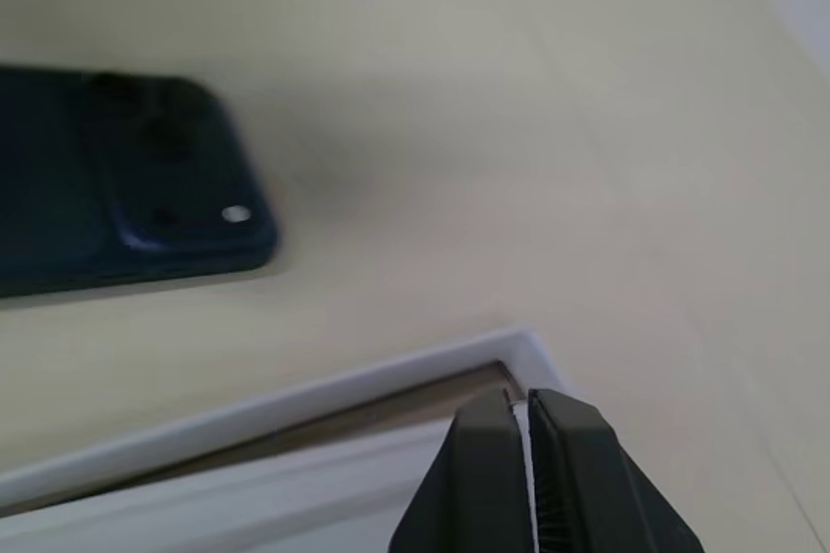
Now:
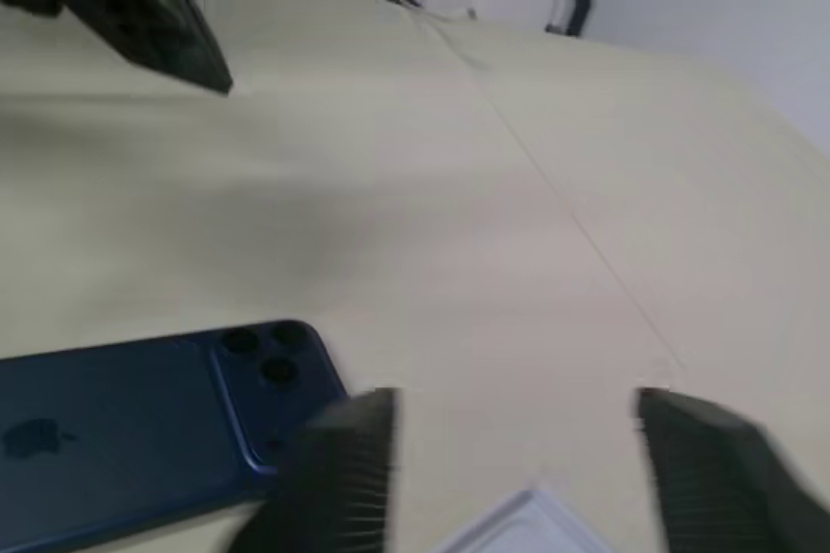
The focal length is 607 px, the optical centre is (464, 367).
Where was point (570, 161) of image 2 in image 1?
out of view
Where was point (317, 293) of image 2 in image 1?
[220, 62]
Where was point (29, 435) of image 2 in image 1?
out of view
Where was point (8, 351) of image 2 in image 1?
out of view
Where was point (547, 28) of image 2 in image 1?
out of view
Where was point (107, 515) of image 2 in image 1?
out of view
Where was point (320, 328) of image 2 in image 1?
[223, 100]
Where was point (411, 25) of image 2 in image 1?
out of view
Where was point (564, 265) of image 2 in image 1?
[512, 84]
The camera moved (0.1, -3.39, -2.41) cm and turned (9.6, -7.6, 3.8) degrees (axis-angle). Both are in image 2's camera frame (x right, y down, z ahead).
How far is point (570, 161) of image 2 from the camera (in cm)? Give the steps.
In image 1: out of view, so can't triangulate
Depth by eye: about 42.8 cm
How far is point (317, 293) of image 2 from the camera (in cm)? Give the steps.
In image 1: (220, 62)
Lens distortion: small
Corrected for the turn = (220, 62) rotated by (-9.6, 7.6, -3.8) degrees = (307, 203)
Disparity in y = 203 - 293 = -90 px
Pixels from centre = 203 - 367 = -164 px
Depth = (focal length * move down - pixels from centre * move ahead) / disparity = (607 * (-3.39) - (-164) * (-2.41)) / (-90) = (-2057.73 - 395.24) / (-90) = -2452.97 / (-90) = 27.3 cm
